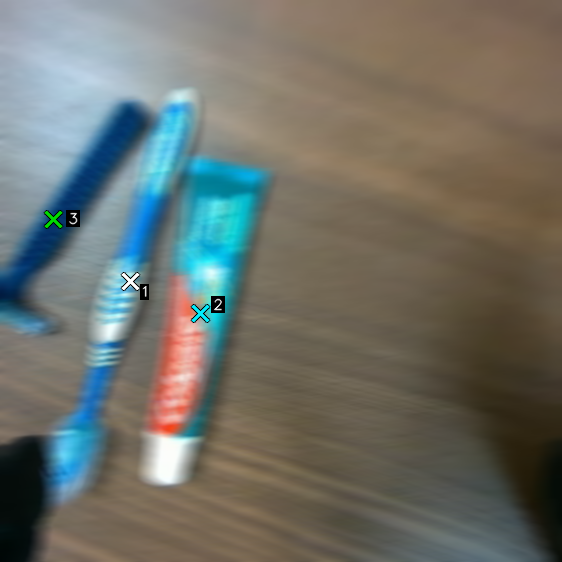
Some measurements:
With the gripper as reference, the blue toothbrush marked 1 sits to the left.
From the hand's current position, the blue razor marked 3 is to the left.
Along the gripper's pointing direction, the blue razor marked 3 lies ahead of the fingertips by 14.0 cm.
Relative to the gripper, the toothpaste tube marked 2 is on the left.
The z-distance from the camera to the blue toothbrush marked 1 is 22.2 cm.
